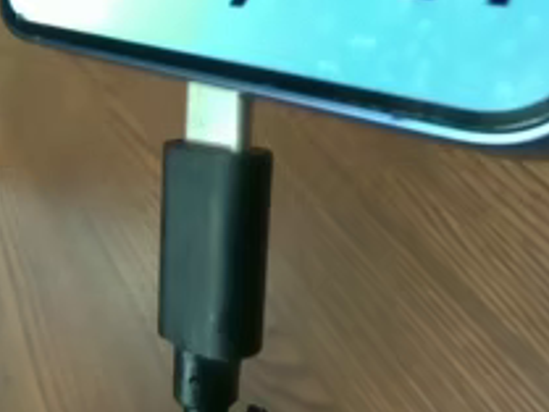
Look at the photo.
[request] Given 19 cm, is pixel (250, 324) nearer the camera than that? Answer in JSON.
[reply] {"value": true}
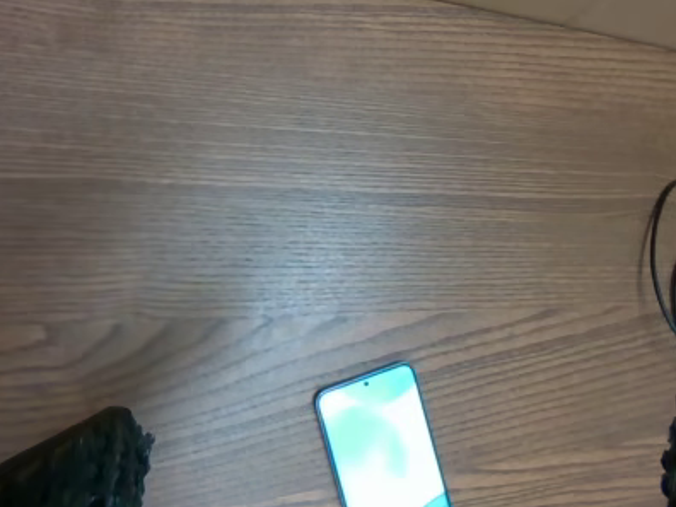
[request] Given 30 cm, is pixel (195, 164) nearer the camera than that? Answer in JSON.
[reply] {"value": false}
